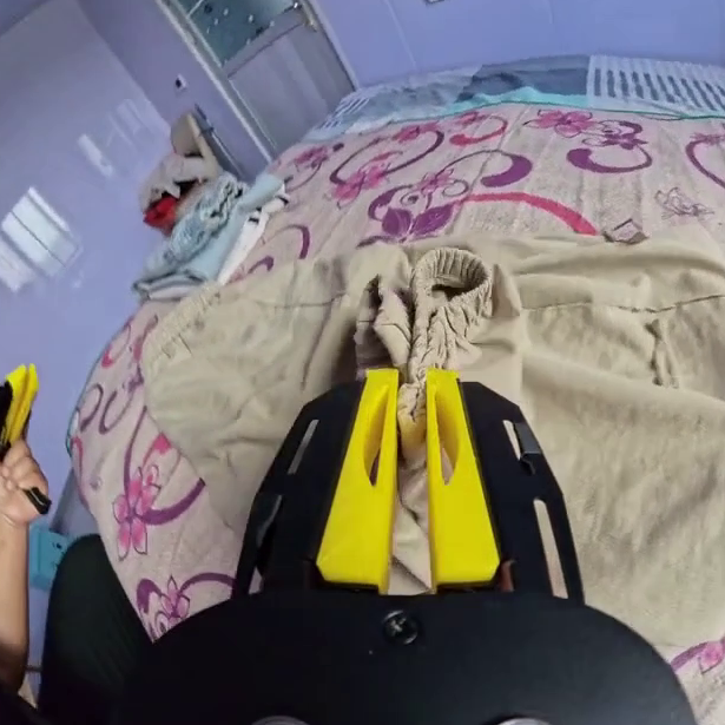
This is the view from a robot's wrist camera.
Give me the range from the camera to point (x=331, y=120). Give it in m. Tell me briefly.
That's 1.06 metres.
Which is the more distant of point (x=416, y=123) and point (x=503, y=145)? Tell me briefly.
Point (x=416, y=123).
Find out if point (x=257, y=243) is farther than 2 metres from the camera
no
Give me the direct distance from point (x=257, y=243) to point (x=222, y=113). Give it in m. Tell me briefly.
1.88 metres
